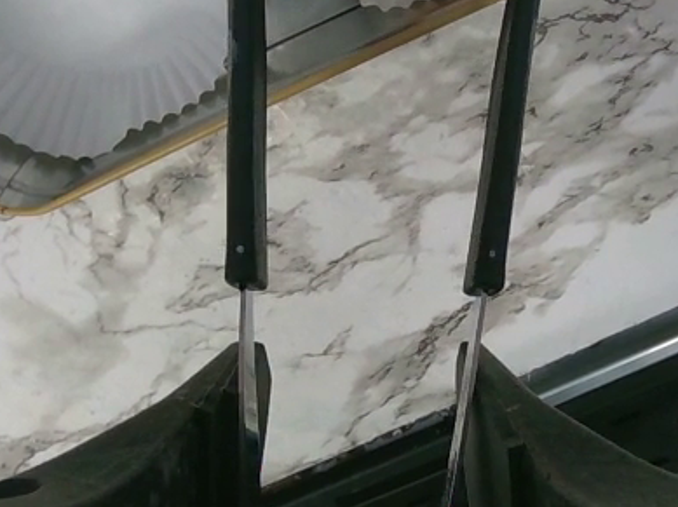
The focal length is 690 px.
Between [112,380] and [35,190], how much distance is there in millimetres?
135

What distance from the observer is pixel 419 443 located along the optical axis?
1.083ft

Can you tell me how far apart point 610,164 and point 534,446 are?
0.183 meters

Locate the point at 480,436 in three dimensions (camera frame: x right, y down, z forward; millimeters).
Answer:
(23, 30, 110)

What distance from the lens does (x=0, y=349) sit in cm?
29.9

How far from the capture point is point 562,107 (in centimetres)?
22.8

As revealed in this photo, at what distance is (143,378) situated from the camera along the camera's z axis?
30.8 centimetres

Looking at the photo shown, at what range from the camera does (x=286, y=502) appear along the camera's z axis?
0.362m

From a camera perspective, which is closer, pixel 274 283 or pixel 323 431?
pixel 274 283

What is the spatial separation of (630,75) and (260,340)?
0.177 metres

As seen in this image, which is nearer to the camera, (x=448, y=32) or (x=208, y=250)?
(x=448, y=32)

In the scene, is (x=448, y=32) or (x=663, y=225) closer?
(x=448, y=32)

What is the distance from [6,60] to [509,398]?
0.178 m

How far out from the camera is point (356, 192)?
0.250 m

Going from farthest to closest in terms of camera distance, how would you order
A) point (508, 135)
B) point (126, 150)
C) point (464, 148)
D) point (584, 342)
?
point (584, 342), point (464, 148), point (126, 150), point (508, 135)

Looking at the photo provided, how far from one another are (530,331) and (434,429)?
2.88 inches

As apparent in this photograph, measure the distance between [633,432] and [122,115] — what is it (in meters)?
0.265

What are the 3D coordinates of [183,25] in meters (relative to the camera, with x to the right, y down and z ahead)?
(-0.046, -0.069, 0.211)

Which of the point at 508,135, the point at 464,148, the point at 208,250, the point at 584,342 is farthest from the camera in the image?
the point at 584,342

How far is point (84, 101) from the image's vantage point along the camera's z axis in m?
0.211

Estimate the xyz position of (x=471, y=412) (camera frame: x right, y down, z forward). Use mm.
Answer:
(24, 29, 122)

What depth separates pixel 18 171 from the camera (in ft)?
0.656

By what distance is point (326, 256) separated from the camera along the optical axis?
267 millimetres
